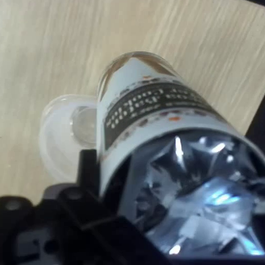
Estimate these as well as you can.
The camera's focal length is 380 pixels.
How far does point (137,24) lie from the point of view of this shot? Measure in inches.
15.5
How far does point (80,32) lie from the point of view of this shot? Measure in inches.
15.7
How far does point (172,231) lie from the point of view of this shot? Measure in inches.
5.3
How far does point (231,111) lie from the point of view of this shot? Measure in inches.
16.6
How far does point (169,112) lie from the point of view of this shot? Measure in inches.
5.9
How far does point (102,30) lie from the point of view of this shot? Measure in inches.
15.6
